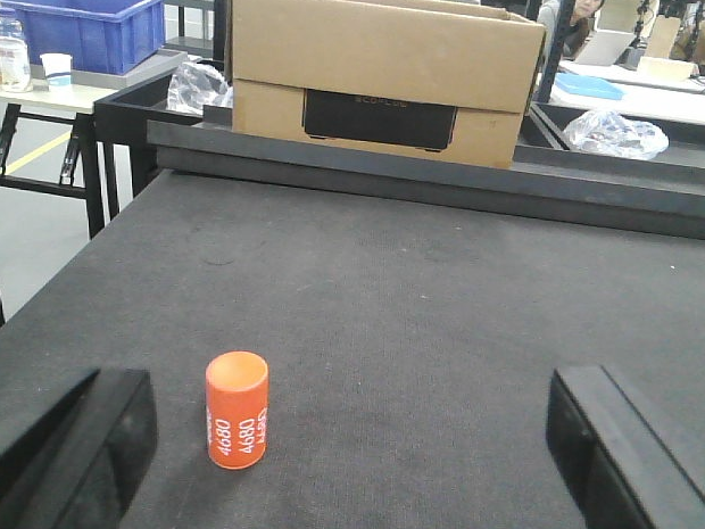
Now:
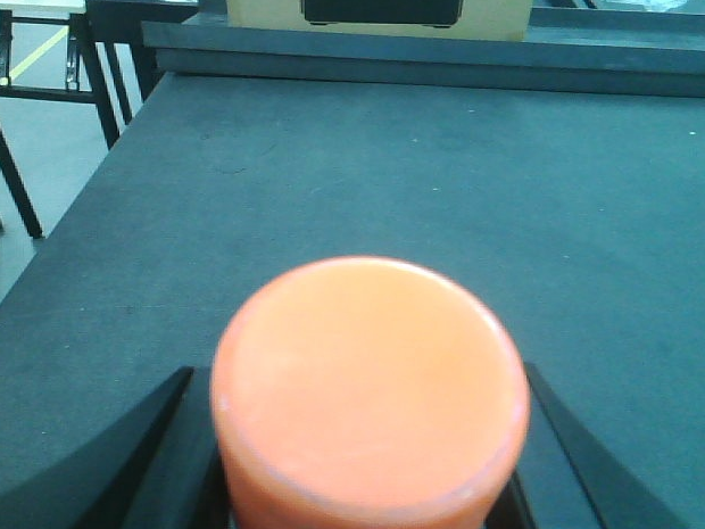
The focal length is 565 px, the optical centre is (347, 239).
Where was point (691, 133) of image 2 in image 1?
[672, 267]
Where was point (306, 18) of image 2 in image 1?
[306, 131]
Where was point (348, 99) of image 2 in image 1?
[340, 207]
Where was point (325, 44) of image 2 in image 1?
[322, 156]
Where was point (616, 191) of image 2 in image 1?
[604, 315]
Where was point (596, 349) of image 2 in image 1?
hidden
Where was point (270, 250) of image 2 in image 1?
[250, 343]
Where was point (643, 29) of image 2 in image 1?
[618, 172]
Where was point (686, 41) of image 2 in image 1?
[660, 186]
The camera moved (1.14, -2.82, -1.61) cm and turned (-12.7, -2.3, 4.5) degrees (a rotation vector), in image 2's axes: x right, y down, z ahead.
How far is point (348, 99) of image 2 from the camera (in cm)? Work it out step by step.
In image 1: (340, 207)
Lens distortion: small
With the camera's turn undone = (340, 207) rotated by (12.7, 2.3, -4.5) degrees = (355, 77)
Shift in y = 77 − 99 = -22 px
Pixels from centre = 77 − 239 = -162 px
Depth = (focal length × move down − pixels from centre × move ahead) ÷ shift = (565 × (-2.82) − (-162) × (-1.61)) ÷ (-22) = (-1593.3 − 260.82) ÷ (-22) = -1854.12 ÷ (-22) = 84.3 cm
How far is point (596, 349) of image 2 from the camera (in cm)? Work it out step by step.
In image 1: hidden, so can't triangulate
Depth ≈ 49.9 cm
